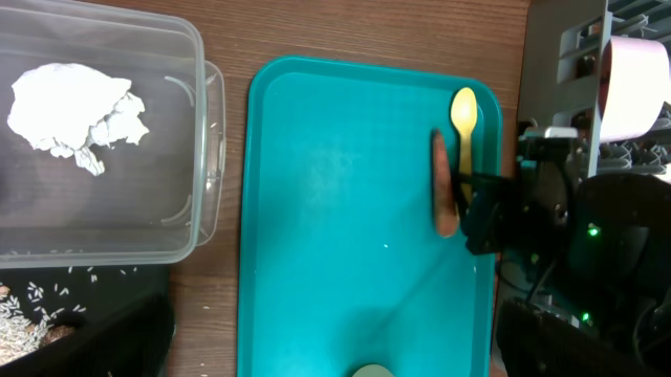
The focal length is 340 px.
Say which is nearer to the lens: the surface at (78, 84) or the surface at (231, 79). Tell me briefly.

Looks like the surface at (78, 84).

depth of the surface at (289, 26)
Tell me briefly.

The depth is 37.2 cm.

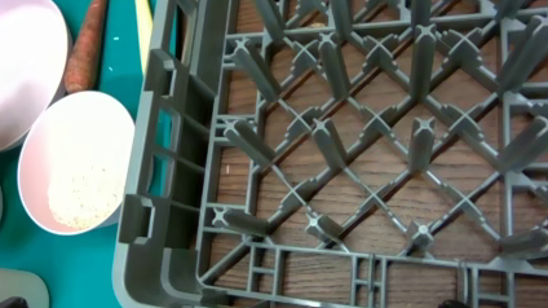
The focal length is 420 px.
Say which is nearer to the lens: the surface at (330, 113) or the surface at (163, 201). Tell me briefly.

Looks like the surface at (163, 201).

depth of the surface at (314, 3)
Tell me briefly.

The depth is 33.6 cm.

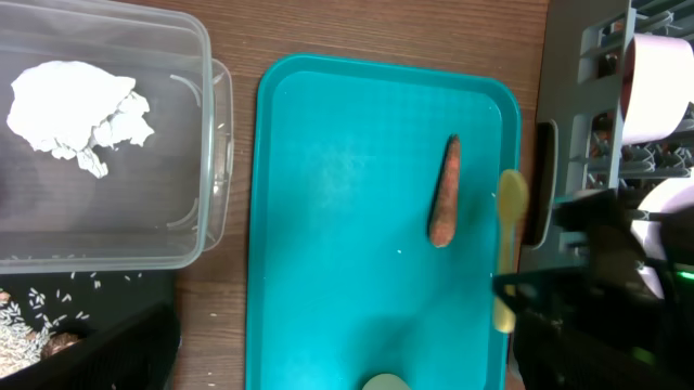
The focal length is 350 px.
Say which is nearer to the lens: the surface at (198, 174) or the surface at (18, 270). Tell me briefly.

Looks like the surface at (18, 270).

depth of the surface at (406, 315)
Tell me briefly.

The depth is 40.5 cm.

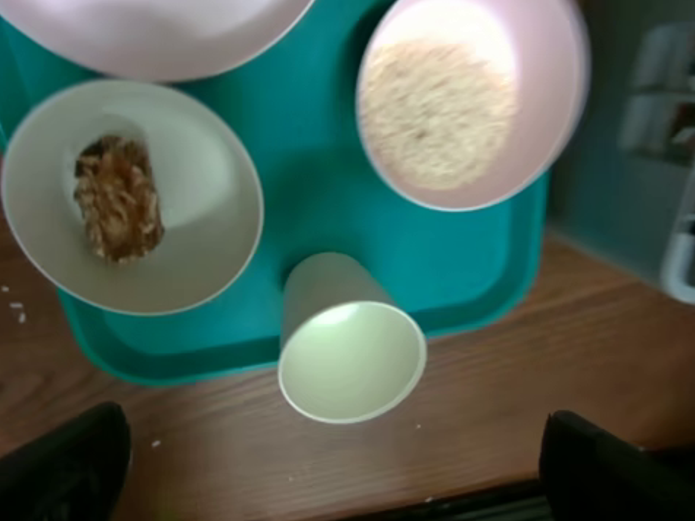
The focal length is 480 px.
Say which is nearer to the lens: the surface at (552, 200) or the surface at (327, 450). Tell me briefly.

Looks like the surface at (552, 200).

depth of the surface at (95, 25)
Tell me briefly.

The depth is 22.5 cm.

